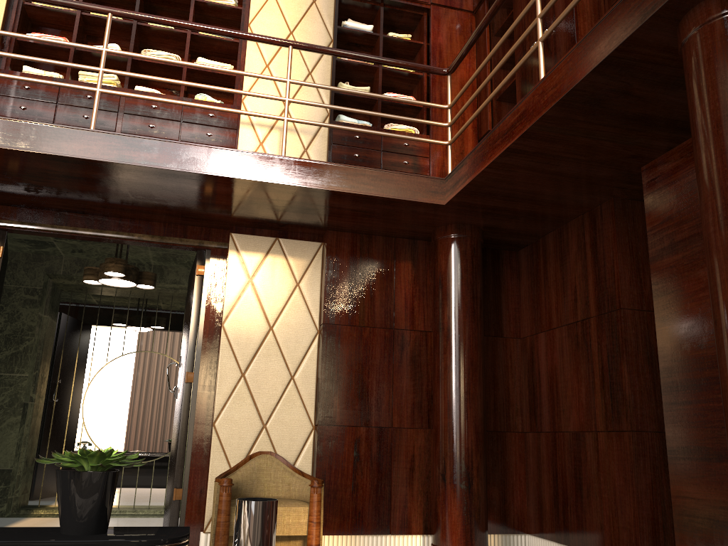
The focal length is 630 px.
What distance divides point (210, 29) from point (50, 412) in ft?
11.4

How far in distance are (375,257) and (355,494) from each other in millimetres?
1459

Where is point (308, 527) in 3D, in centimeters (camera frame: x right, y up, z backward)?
(-28, -129, -321)

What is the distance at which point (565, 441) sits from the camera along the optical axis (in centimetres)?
359

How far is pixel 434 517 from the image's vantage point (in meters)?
3.54

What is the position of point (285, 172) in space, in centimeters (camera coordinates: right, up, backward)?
(-42, 54, -337)

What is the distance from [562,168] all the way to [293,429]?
2.12 meters

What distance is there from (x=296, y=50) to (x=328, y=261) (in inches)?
61.4

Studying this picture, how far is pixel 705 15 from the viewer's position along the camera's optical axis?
1.88 m

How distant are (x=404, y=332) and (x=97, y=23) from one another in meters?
2.96

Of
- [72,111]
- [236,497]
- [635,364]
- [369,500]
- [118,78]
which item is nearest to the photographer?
[635,364]

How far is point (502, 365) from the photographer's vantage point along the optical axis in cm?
413

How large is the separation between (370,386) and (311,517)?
914 mm

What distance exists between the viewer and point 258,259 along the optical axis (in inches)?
156

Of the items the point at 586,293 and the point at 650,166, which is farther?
the point at 586,293

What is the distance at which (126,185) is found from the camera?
343 cm

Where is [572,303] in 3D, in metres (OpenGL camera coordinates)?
(1.21, -0.18, -3.65)

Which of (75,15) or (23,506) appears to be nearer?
(75,15)

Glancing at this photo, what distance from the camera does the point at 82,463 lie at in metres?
1.55

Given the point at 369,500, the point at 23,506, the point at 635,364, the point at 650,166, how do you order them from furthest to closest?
1. the point at 23,506
2. the point at 369,500
3. the point at 635,364
4. the point at 650,166

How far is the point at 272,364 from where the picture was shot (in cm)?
384

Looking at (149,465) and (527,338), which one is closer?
(527,338)

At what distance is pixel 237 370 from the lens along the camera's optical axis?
378cm
